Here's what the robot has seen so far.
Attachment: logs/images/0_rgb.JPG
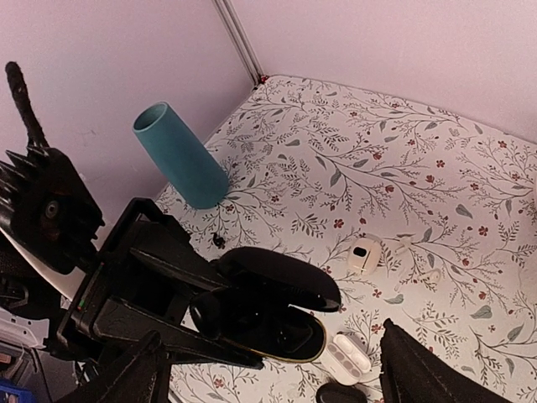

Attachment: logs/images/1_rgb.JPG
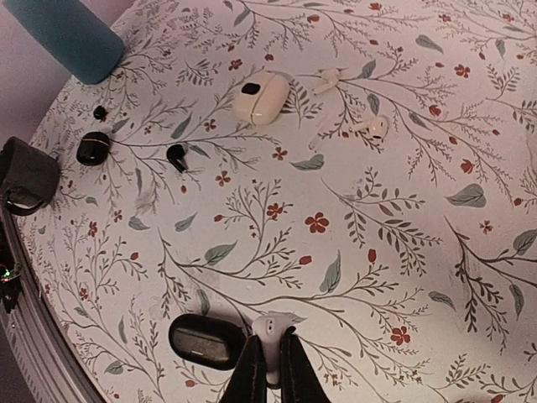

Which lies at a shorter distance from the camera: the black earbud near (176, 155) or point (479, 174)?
point (479, 174)

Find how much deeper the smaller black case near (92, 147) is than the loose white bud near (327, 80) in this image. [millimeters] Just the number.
63

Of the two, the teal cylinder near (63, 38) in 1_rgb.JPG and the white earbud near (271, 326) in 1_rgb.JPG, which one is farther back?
teal cylinder

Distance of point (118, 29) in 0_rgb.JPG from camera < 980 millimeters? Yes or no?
Yes

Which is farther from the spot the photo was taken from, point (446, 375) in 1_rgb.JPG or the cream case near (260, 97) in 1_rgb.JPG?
cream case near (260, 97) in 1_rgb.JPG

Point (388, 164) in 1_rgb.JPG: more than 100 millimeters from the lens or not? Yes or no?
Yes

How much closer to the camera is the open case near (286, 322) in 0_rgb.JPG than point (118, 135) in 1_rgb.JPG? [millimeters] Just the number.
216

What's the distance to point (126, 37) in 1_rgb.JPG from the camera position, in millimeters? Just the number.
405

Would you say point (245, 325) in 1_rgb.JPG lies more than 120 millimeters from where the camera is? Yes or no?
Yes

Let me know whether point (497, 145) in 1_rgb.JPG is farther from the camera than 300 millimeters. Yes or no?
No

